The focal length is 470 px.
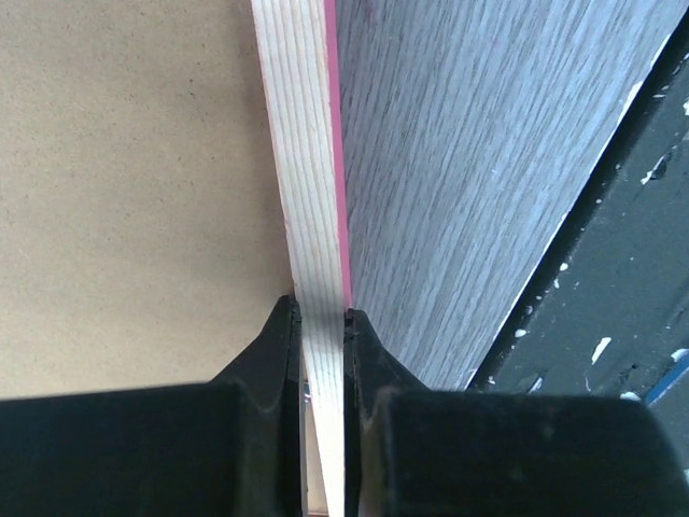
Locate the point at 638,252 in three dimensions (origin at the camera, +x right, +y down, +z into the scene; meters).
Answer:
(0.089, -0.002, 0.140)

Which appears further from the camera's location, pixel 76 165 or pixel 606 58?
pixel 76 165

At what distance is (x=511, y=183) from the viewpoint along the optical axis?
0.428 feet

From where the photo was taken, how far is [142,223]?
14.2 cm

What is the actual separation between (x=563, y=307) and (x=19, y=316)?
0.646ft

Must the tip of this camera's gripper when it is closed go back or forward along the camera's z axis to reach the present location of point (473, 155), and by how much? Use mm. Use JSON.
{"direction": "back", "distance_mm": 23}

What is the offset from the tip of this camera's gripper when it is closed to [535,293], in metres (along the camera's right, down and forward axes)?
(0.068, -0.007, 0.005)

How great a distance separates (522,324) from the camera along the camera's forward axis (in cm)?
16.3

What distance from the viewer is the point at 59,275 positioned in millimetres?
160

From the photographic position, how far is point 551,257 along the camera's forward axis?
0.477 ft

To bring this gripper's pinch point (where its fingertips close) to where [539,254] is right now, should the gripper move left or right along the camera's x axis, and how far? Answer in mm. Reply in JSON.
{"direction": "right", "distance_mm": 65}

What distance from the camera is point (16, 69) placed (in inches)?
4.42

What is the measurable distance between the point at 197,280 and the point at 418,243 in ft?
0.243

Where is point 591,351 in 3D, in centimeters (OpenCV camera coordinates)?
(8.9, 3.4, 16.8)

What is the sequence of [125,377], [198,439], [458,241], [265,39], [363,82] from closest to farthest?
[198,439] → [265,39] → [363,82] → [458,241] → [125,377]

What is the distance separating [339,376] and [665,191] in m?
0.113

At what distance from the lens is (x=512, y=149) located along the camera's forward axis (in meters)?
0.124

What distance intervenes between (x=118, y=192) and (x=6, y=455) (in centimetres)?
11.7

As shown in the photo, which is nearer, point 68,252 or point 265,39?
point 265,39

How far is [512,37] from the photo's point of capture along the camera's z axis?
0.108 metres

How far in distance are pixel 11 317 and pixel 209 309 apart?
0.259ft

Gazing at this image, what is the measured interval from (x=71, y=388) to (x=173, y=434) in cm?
20.1

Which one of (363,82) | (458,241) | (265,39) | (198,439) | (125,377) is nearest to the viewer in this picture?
(198,439)

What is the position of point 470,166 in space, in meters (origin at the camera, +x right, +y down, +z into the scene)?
(0.035, -0.025, 0.129)

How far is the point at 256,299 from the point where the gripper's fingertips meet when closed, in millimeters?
28

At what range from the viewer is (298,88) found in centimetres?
10.2

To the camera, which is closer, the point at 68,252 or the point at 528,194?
the point at 528,194
